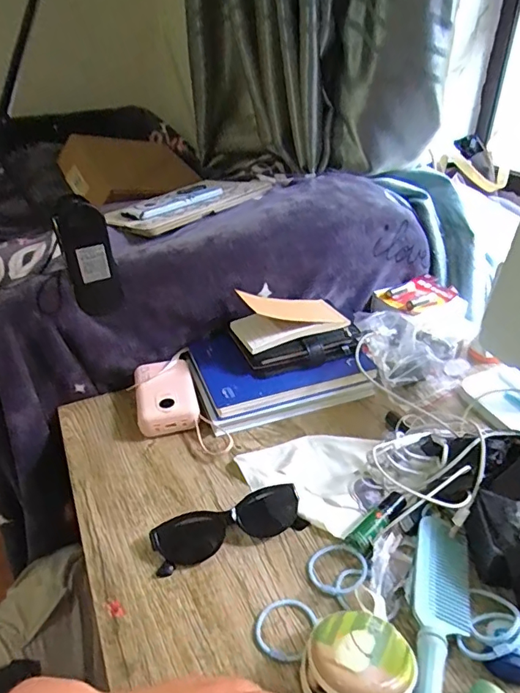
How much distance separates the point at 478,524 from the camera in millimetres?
417

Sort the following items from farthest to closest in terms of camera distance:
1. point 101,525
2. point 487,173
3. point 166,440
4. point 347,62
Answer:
point 487,173, point 347,62, point 166,440, point 101,525

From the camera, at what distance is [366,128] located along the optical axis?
0.823 metres

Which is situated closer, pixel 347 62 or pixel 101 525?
pixel 101 525

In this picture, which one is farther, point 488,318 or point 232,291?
point 232,291

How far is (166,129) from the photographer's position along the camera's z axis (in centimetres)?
147.3

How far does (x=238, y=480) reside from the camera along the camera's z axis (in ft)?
1.678

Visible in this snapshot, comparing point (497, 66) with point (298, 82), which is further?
point (497, 66)

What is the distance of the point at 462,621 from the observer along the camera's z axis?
0.379 meters

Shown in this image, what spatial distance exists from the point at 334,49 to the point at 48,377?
673 millimetres

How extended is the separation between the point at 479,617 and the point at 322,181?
0.586 meters

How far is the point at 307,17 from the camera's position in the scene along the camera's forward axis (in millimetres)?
738

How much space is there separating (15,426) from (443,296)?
2.017 feet

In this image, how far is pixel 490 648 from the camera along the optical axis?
1.149 feet

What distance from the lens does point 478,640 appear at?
364mm

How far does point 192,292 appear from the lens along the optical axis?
24.50 inches

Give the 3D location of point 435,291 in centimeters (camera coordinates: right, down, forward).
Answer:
(26.9, -8.4, 74.8)

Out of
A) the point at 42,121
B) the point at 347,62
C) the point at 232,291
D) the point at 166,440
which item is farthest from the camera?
the point at 42,121

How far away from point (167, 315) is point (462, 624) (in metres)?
0.445

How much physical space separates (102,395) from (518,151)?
1309 mm

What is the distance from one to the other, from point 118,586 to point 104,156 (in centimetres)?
105.7

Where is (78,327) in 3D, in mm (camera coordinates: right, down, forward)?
(-211, -22, 569)

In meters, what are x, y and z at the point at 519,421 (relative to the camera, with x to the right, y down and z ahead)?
(0.295, 0.085, 0.556)
